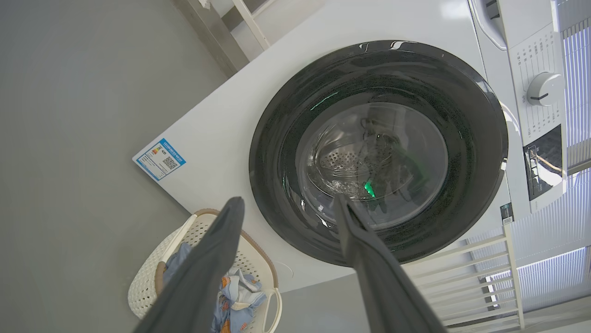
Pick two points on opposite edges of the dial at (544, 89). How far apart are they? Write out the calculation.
Real span ≈ 5.4 cm
Opposite edges: (544, 106), (546, 72)
Span in pixels = √((546 - 544)² + (106 - 72)²) = 34 px
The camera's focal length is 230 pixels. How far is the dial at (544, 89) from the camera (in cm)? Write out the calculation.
Distance from the camera = focal length × real span / span in pixels = 230 × 5.4 / 34 = 36.5 cm
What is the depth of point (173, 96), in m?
0.724
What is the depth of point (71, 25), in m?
0.513
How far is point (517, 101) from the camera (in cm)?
36.6
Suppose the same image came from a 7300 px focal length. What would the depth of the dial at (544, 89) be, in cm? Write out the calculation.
Distance from the camera = focal length × real span / span in pixels = 7300 × 5.4 / 34 = 1159.4 cm
